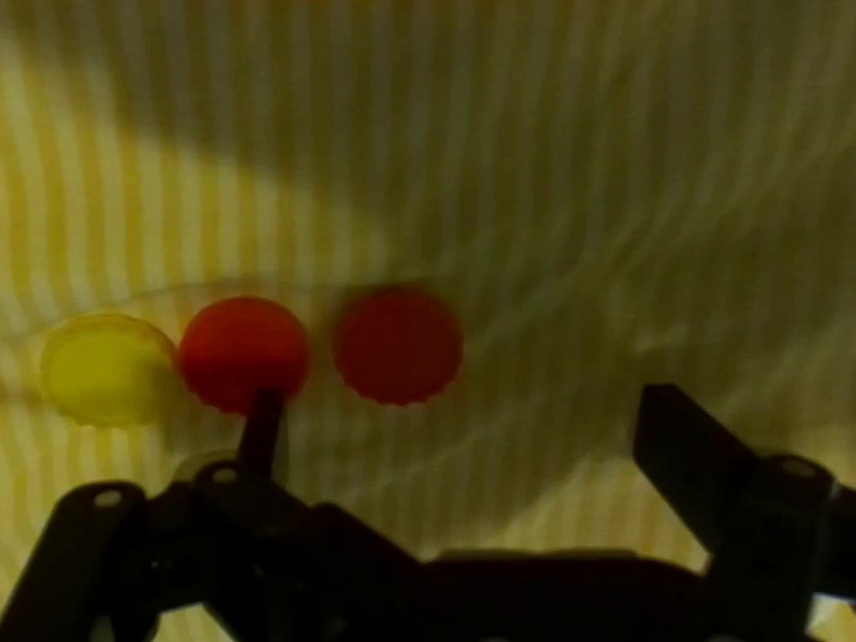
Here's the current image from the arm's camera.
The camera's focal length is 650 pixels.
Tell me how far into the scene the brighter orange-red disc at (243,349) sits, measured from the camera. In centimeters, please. Maybe 15.2 cm.
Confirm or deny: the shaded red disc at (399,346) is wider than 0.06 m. nope
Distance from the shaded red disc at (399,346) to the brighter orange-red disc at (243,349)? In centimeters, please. Roughly 3.6 cm.
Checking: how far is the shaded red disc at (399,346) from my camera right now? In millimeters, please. 152 mm.
